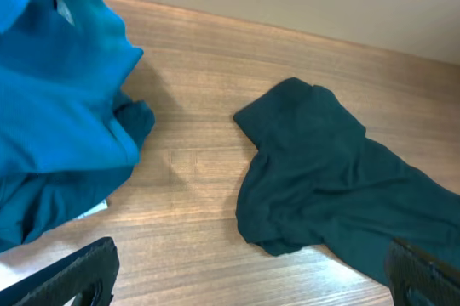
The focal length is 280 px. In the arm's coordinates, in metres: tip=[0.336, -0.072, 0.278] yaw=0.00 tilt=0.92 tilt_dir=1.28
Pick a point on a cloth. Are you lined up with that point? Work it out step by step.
Cloth: at (333, 194)
Spot straight below the gripper: (170, 266)
Offset right in the image ≈ 0.257 m
Offset up in the image ≈ 0.118 m
Image right, in the arm's axes = (cos(yaw), sin(yaw)) = (cos(0.00), sin(0.00)) = (1.000, 0.000)
Image up, in the arm's axes = (-sin(yaw), cos(yaw)) = (0.000, 1.000)
Move = offset right * image right + offset up * image up = 0.257 * (1.000, 0.000) + 0.118 * (0.000, 1.000) = (0.257, 0.118) m
New position = tip + move = (0.336, -0.072) + (0.257, 0.118) = (0.593, 0.046) m
Distance to move = sqrt(0.257^2 + 0.118^2) = 0.283 m
Lined up (within 0.02 m)? 0.283 >= 0.02, so no
